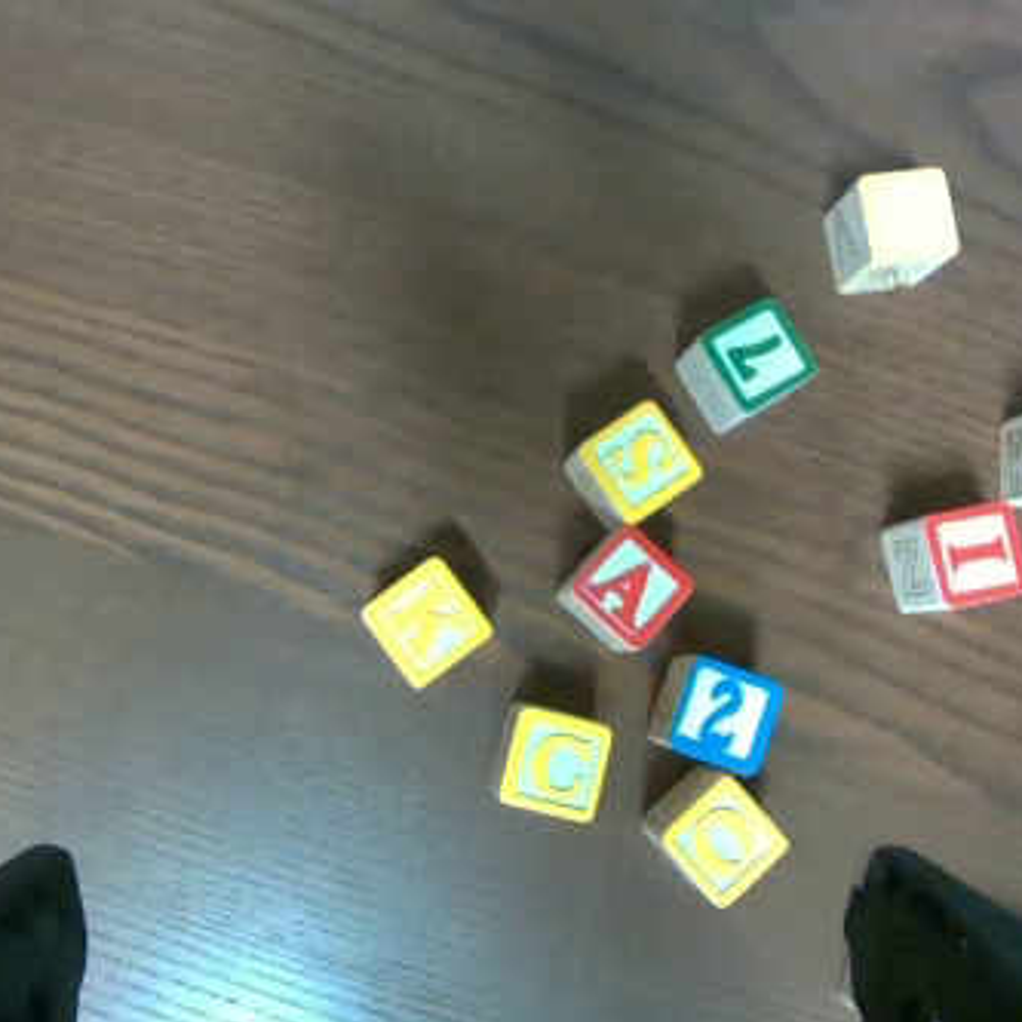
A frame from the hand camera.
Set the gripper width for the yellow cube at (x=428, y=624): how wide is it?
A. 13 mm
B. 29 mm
B

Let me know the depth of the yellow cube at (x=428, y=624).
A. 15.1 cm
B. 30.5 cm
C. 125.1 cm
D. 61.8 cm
B

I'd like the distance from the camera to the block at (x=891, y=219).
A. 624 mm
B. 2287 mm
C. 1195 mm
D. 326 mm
D

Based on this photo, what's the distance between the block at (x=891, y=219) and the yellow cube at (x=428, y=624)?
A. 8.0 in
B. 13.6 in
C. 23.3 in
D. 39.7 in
A

